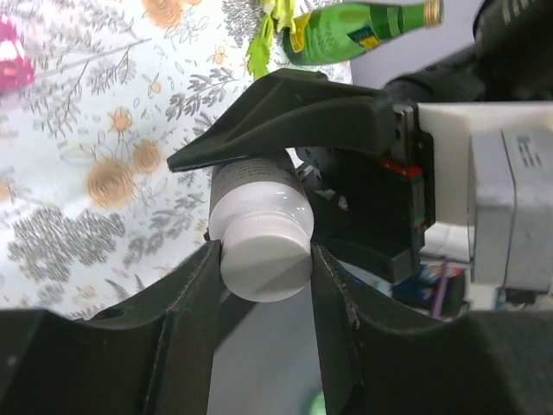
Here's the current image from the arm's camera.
**Find the depth of the surface at (377, 102). I need it in cm. No need to be exact. Use a full sentence.**
From where the picture was taken, the surface at (377, 102) is about 12 centimeters away.

**The surface at (170, 399) and the surface at (215, 94): how much farther off is the second one? I need it in cm. No need to be exact. Use a full sentence.**
The surface at (215, 94) sits deeper in the scene than the surface at (170, 399), by 29 centimeters.

**Report the depth value at the surface at (376, 237). I need it in cm. No need to be exact. Use a full sentence.**
The distance from the camera to the surface at (376, 237) is 18 centimeters.

**Find the distance between the surface at (409, 257) and the camera. I need it in cm. No need to be exact. Use a full sentence.**
The distance between the camera and the surface at (409, 257) comes out to 17 centimeters.

**how far away is the surface at (232, 336) from the camera in this shot
I need it in cm. No need to be exact. Use a full sentence.**
Along the camera's viewing axis, the surface at (232, 336) is 43 centimeters out.

**distance from camera to the surface at (22, 173)? I need it in cm. No need to be exact. Use a full sentence.**
The surface at (22, 173) lies at roughly 23 centimeters from the camera.

